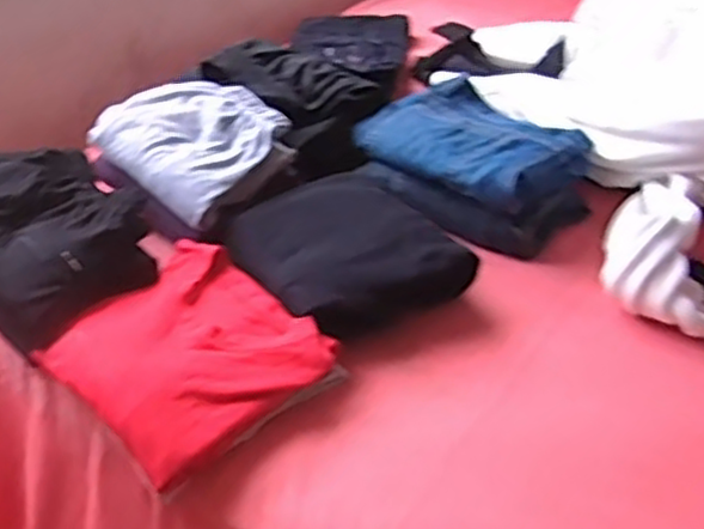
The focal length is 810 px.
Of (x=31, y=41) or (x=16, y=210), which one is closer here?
(x=16, y=210)

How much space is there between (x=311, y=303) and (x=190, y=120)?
1.050 ft

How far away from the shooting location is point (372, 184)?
1.041m

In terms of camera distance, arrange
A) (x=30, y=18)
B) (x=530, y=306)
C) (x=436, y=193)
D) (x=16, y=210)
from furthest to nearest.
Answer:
(x=30, y=18) → (x=436, y=193) → (x=530, y=306) → (x=16, y=210)

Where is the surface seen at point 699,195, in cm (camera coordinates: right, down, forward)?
(40.3, -8.7, 107.9)

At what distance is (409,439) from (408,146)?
1.295 ft

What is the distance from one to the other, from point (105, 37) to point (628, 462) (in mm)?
982

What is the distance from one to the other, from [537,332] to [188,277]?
0.363 m

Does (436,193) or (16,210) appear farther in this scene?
(436,193)

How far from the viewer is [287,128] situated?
99.0 cm

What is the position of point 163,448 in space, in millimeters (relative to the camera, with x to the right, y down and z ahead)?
(-163, 157, 696)

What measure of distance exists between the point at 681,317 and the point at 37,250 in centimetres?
65.3

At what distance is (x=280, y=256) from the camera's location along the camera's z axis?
0.893 metres

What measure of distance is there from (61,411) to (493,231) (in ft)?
1.775

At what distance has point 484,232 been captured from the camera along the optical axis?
1.025 m

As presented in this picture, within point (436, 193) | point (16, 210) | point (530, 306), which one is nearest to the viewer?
point (16, 210)

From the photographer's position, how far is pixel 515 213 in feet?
3.231

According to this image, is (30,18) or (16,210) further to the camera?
(30,18)

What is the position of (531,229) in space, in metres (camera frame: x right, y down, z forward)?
(0.201, -0.044, 1.015)

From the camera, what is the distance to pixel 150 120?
3.218 ft

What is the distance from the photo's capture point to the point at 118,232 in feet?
2.769

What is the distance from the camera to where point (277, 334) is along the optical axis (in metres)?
0.809

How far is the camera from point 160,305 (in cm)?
80.7
